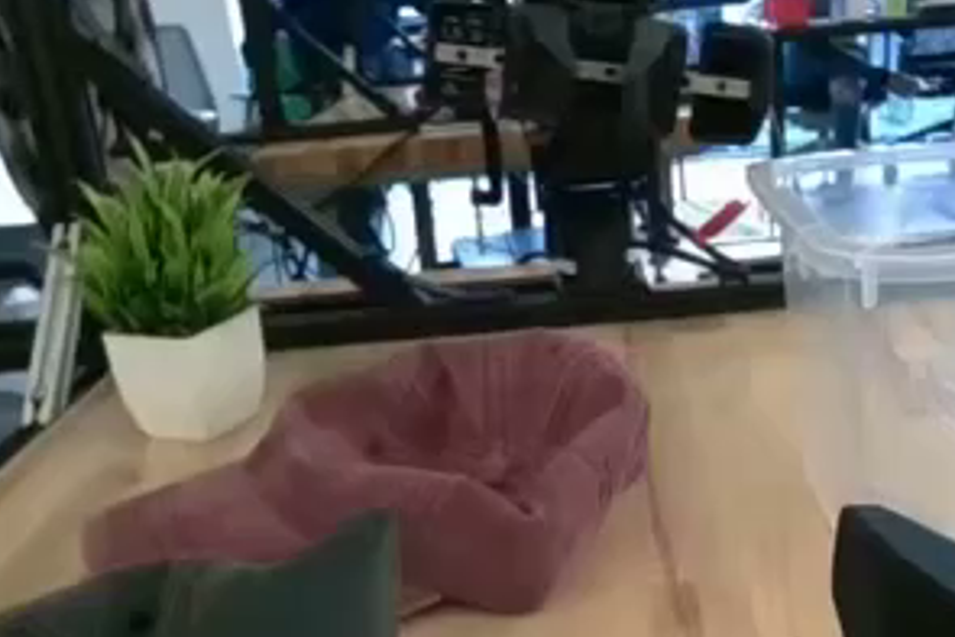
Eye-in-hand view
> Sliding a ruler held flat across the picture from its bottom edge upward, which of the hat seen at (474, 438) or the plant seen at (166, 273) does the ruler reach first?
the hat
> If a finger tracing straight across the picture must touch the hat seen at (474, 438) before the plant seen at (166, 273), does it start from the right or left?
right
> Excluding the object nearer the left edge of the view, which one remains, the hat seen at (474, 438) or the plant seen at (166, 273)?
the hat
